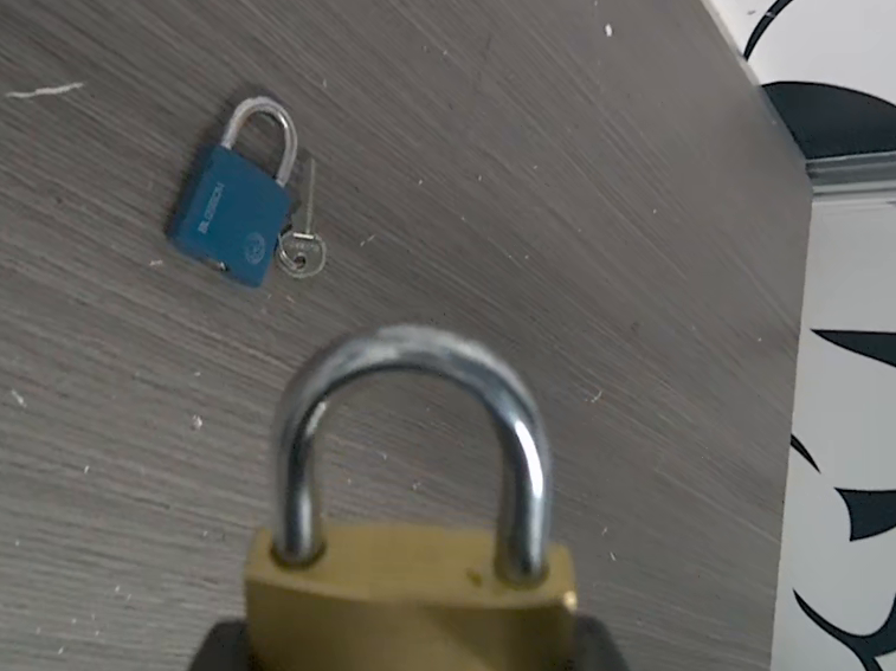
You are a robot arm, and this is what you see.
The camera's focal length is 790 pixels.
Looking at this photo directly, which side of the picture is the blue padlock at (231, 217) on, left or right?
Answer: Left
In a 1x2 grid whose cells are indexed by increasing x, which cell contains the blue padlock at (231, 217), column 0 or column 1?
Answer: Column 0
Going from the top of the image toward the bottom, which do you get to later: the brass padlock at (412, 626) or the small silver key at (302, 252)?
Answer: The brass padlock
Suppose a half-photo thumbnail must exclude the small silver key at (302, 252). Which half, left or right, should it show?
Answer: Right
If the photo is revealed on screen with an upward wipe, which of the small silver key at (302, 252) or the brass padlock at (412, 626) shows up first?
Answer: The brass padlock
